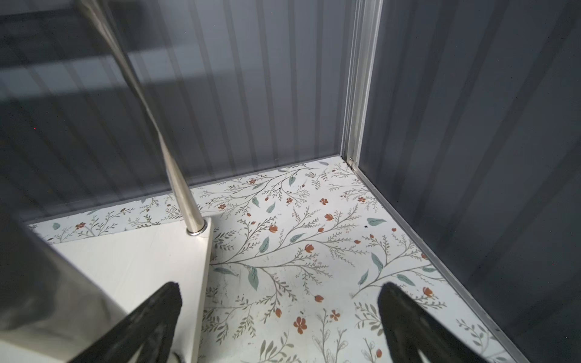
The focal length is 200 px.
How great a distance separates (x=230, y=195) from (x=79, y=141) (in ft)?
1.044

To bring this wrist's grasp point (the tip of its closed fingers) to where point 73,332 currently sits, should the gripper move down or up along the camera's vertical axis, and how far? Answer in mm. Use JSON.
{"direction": "down", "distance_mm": 28}

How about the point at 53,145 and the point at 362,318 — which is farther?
the point at 53,145

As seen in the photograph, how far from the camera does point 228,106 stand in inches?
17.33

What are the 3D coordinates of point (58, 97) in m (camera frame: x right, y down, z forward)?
(-0.401, -0.134, 0.366)

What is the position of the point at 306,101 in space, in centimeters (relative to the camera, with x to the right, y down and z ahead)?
(6.1, -16.5, 47.4)

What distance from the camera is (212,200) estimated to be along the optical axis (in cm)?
45.0

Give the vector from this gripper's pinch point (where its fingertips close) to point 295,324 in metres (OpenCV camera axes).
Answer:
(0.020, 0.124, 0.163)

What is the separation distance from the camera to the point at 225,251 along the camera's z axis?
348 millimetres

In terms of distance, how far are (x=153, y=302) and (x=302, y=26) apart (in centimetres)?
45.3

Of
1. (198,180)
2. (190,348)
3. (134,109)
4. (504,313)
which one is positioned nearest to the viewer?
(190,348)

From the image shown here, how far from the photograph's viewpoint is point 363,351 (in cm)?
23.2

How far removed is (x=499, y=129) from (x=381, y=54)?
24.0 centimetres

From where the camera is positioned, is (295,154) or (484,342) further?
(295,154)

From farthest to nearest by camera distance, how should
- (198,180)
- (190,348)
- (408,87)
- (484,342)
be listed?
(198,180) > (408,87) > (484,342) > (190,348)

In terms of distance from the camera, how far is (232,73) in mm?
408

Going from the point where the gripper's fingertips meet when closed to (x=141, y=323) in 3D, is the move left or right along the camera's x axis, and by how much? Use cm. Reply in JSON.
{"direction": "left", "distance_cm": 4.7}

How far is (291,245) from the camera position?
34.4 centimetres

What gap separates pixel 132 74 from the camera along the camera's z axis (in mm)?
186

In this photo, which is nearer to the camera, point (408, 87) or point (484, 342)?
point (484, 342)

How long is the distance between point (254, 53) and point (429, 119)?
0.326 m

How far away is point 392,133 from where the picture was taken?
15.77 inches

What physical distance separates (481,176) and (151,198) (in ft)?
1.950

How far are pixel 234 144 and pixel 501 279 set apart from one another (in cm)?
49.6

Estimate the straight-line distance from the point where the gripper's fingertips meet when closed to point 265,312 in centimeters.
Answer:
21.4

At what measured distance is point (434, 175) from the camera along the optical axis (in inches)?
12.67

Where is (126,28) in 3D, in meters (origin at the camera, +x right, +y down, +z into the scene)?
(-0.255, -0.231, 0.337)
